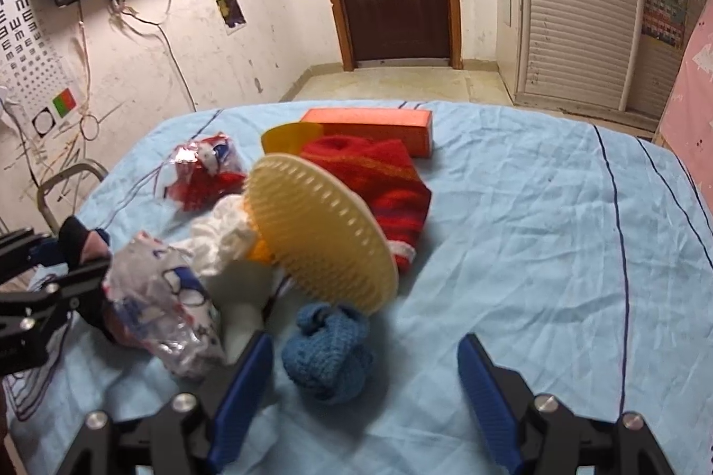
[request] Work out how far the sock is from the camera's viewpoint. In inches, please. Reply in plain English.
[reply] The sock sits 5.9 in from the camera.
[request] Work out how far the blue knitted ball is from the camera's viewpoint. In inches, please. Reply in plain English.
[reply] The blue knitted ball sits 4.0 in from the camera.
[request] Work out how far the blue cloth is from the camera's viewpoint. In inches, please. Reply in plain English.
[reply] The blue cloth sits 5.4 in from the camera.
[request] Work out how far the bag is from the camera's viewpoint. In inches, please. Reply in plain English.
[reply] The bag sits 3.7 in from the camera.
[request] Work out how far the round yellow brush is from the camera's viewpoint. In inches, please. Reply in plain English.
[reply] The round yellow brush sits 4.5 in from the camera.
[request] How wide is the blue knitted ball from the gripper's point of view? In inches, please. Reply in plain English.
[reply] In reality, the blue knitted ball is 1.3 in wide.
